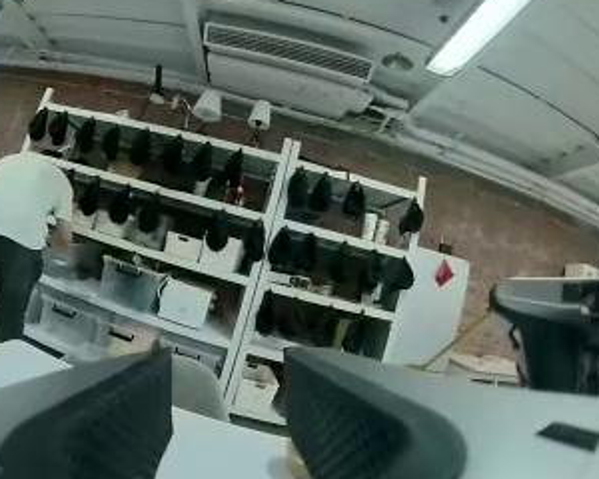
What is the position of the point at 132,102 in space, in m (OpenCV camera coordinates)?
(-1.698, -1.422, 2.598)

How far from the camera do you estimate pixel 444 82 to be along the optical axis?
7.274 feet

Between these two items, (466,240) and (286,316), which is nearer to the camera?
(286,316)

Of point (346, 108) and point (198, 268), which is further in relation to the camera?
point (346, 108)

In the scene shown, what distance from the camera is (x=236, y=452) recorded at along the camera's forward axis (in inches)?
22.68

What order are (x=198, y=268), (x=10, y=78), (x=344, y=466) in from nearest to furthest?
(x=344, y=466) → (x=198, y=268) → (x=10, y=78)

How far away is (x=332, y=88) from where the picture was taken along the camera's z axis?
2335 mm

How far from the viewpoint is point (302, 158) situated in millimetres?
2229

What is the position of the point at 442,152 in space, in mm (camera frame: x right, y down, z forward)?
(1450, -827, 2912)

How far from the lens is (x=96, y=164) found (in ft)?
6.432

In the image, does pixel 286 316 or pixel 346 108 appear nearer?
pixel 286 316

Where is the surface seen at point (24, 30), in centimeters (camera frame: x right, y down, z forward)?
(-301.7, -235.4, 200.5)

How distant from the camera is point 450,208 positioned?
315.5 centimetres

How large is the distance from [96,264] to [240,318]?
4.345 feet

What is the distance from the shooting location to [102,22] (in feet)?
7.015

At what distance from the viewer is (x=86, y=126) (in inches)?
70.08

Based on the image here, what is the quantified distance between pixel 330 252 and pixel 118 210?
161.5 centimetres

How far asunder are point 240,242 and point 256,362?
108.3cm

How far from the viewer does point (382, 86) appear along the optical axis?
2.716 meters

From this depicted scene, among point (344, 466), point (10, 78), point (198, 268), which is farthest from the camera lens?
point (10, 78)

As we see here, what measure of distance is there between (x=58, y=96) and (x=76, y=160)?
1.362 metres

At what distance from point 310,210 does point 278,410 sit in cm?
149.3

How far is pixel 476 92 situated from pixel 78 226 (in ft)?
11.701
